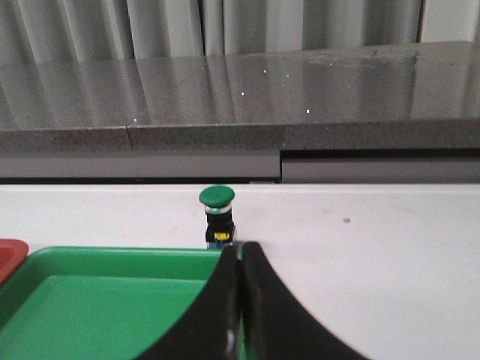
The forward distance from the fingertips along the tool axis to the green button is 259 millimeters.
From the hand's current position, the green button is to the left.
